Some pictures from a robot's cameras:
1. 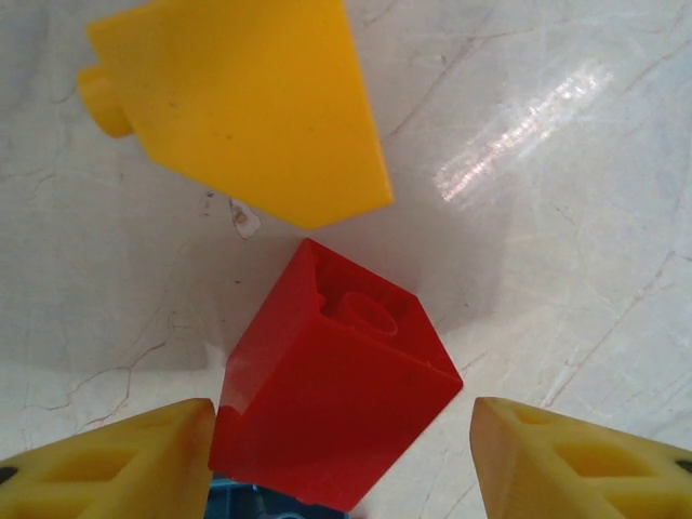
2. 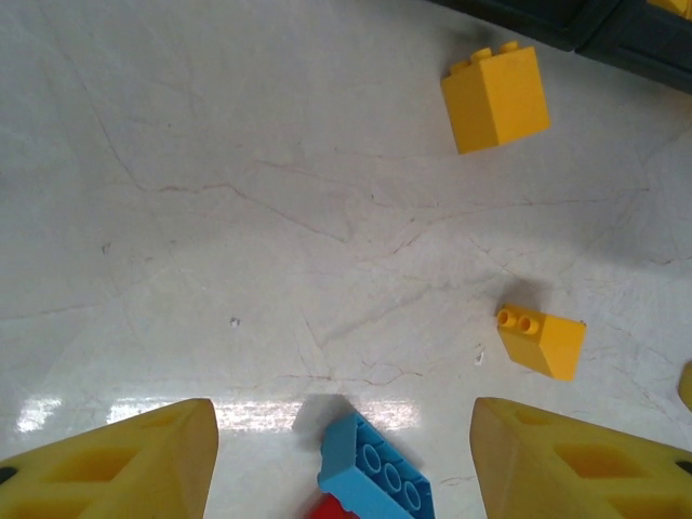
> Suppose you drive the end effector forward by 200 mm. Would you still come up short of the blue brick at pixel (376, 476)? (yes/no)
no
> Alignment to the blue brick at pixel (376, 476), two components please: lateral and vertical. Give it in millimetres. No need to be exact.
right by 17 mm; down by 104 mm
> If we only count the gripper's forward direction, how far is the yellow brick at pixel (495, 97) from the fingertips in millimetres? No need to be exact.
133 mm
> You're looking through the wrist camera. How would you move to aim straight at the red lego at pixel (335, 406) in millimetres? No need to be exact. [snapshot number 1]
left by 2 mm; up by 18 mm
